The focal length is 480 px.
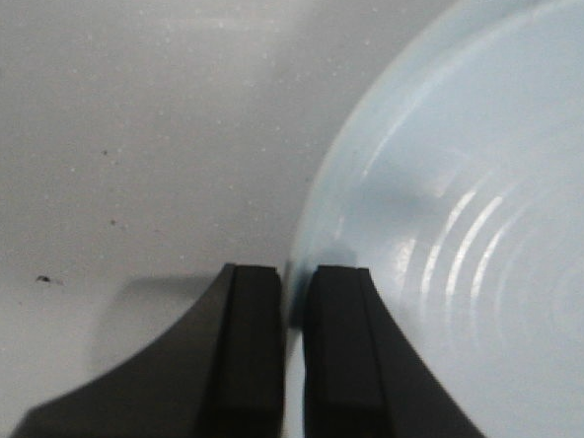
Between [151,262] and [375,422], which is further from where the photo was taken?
[151,262]

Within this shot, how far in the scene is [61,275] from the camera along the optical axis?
0.121 m

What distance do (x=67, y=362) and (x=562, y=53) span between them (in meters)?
0.144

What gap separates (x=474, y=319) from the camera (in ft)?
0.430

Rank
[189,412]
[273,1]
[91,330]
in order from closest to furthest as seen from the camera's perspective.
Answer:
[189,412] → [273,1] → [91,330]

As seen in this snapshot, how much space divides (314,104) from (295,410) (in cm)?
7.9

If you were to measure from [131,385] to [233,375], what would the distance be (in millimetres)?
16

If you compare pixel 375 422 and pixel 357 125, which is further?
pixel 357 125

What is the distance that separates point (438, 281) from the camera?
12.7 centimetres

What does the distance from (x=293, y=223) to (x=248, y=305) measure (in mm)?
30

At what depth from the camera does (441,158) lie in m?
0.118

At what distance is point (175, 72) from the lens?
10.7cm

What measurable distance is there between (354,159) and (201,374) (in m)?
0.065

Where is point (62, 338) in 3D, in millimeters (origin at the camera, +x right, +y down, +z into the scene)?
(-58, 30, 126)

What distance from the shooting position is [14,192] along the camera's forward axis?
114 mm

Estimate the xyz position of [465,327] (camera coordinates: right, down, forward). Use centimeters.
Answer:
(4.6, 2.9, 13.2)

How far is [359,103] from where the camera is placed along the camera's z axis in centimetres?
11.3

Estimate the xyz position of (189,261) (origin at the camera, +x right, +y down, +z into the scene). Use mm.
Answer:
(-25, 11, 122)

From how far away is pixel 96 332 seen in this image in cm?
12.6

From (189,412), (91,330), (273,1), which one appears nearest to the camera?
(189,412)

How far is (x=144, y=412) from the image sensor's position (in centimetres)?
6.3

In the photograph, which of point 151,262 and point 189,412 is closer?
point 189,412
